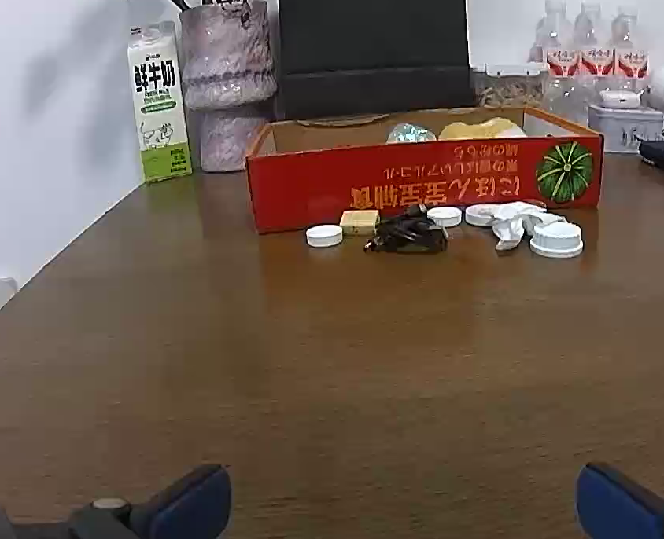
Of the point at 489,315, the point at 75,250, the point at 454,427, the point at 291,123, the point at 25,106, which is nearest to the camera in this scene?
the point at 454,427

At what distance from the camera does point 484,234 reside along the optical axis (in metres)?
0.476

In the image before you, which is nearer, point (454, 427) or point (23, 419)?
point (454, 427)

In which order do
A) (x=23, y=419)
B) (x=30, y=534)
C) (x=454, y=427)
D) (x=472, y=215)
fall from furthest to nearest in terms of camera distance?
(x=472, y=215) → (x=23, y=419) → (x=454, y=427) → (x=30, y=534)

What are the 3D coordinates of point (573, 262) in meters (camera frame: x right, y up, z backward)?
(0.176, 0.008, -0.407)

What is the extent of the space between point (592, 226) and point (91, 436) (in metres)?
0.420

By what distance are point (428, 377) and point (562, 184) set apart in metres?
0.312

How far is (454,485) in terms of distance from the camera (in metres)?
0.216

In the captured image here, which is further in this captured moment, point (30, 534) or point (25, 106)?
point (25, 106)

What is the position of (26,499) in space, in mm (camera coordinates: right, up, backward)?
(-146, -101, -232)

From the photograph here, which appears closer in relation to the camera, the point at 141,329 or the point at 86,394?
the point at 86,394

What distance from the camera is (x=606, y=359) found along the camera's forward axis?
0.934 ft

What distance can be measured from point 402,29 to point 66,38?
1.835ft

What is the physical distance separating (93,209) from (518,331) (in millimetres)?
848

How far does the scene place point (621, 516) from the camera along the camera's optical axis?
10.1 cm

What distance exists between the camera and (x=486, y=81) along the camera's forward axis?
2.535 ft

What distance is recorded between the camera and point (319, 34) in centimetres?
75.7

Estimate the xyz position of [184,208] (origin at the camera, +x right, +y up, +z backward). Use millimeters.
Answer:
(-172, 72, -667)

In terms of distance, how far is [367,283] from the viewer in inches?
16.07

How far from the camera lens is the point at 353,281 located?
16.33 inches

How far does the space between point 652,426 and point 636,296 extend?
141 millimetres

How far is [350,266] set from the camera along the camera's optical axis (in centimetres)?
44.1

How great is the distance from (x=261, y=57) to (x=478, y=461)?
68.8 cm
